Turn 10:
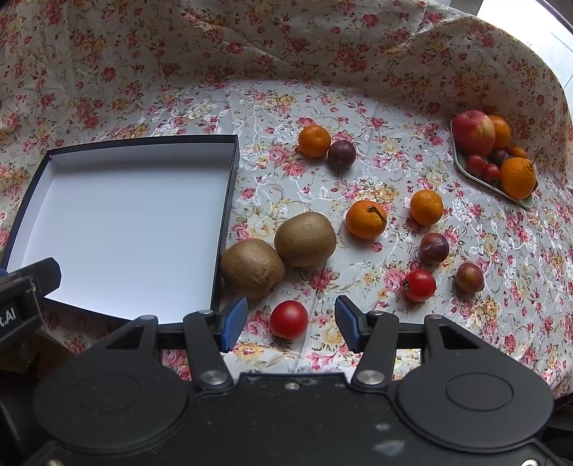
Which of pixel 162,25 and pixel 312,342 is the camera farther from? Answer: pixel 162,25
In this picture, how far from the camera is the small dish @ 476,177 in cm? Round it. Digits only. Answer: 34
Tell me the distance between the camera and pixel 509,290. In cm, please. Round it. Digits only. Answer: 26
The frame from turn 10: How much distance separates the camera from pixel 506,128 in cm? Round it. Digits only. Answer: 32
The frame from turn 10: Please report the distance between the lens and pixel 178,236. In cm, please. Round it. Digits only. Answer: 26
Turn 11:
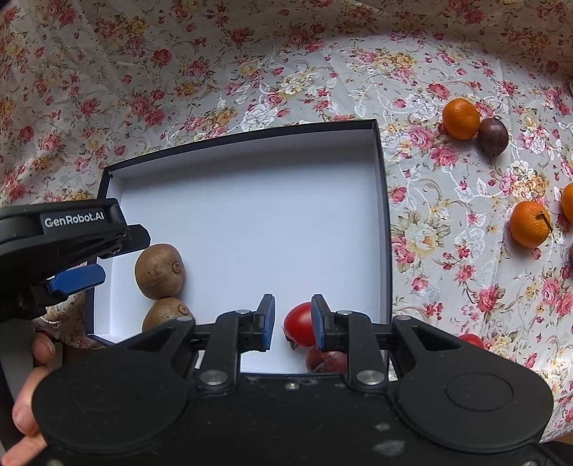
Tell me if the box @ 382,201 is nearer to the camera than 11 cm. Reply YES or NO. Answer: NO
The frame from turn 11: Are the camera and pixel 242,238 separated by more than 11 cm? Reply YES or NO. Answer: YES
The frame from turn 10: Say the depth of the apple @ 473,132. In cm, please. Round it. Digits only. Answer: 30
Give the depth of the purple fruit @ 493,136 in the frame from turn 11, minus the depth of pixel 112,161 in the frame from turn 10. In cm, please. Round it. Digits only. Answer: -11
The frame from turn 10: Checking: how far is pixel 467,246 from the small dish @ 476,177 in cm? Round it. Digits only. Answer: 13
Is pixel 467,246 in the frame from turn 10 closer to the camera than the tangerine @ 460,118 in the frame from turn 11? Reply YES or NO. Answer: NO
